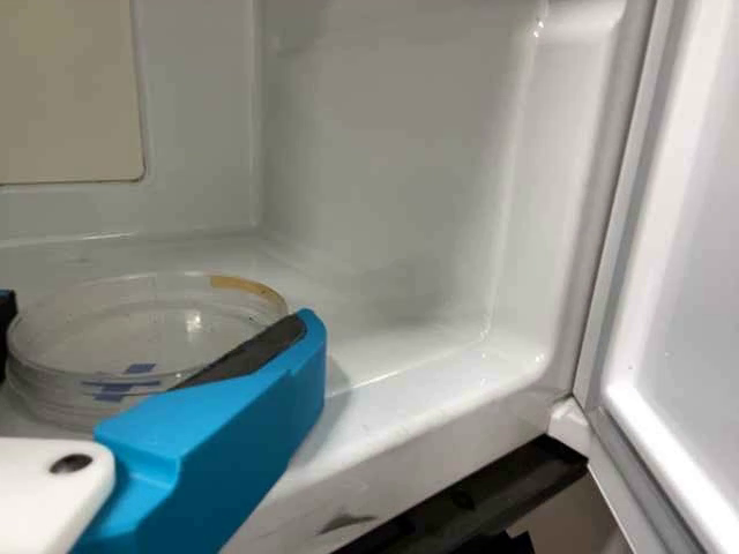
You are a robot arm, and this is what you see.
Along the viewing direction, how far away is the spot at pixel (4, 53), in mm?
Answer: 275 millimetres
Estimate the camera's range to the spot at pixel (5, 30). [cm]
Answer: 27.2 centimetres
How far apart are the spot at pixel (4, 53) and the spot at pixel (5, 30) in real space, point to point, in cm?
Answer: 1.2 centimetres
